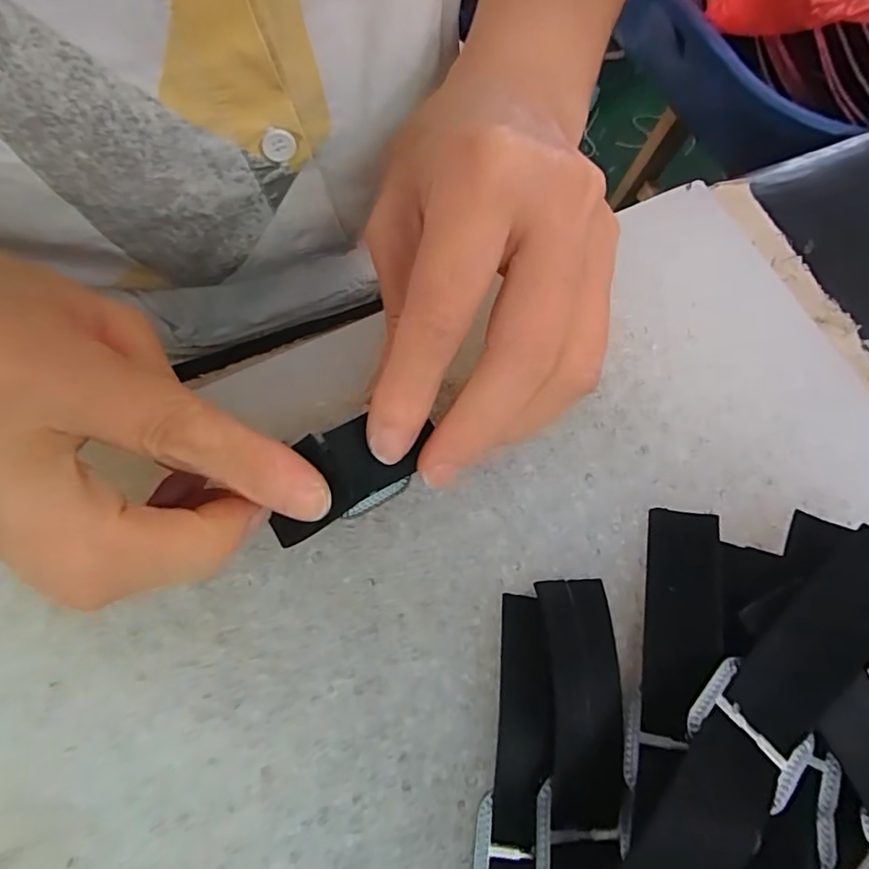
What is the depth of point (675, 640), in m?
0.15
